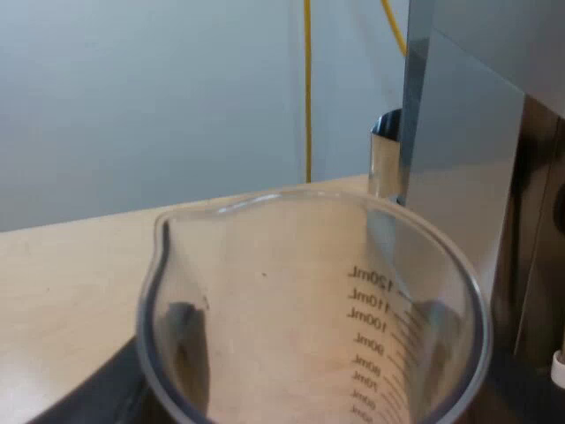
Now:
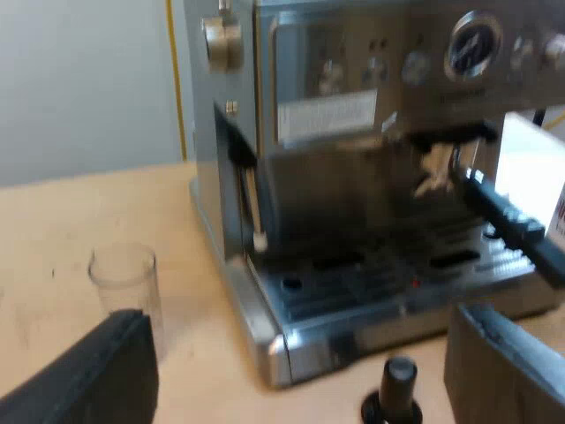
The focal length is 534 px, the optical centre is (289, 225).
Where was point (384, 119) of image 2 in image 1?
out of view
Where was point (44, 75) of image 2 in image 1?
[154, 66]
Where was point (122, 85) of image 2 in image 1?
[243, 77]
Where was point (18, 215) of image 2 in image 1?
[124, 259]
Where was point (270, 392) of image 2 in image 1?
out of view
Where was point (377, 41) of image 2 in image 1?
out of view
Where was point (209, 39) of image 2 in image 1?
out of view
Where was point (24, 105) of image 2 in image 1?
[130, 103]
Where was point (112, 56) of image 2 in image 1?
[234, 41]
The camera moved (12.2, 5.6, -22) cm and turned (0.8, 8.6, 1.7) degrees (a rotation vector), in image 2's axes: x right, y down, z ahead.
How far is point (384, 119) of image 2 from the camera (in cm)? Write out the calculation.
Match in image 1: out of view, so can't triangulate
Estimated depth ≈ 36.1 cm
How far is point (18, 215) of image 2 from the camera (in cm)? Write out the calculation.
Match in image 1: (124, 259)
Lens distortion: small
With the camera's turn undone = (124, 259) rotated by (-0.8, -8.6, -1.7) degrees = (32, 275)
Shift in y = 275 − 215 = 60 px
Pixels from centre = 275 − 225 = 50 px
Depth = (focal length × move down − pixels from centre × move ahead) / shift = (534 × 5.6 − 50 × (-22)) / 60 = (2990.4 − (-1100)) / 60 = 4090.4 / 60 = 68.2 cm
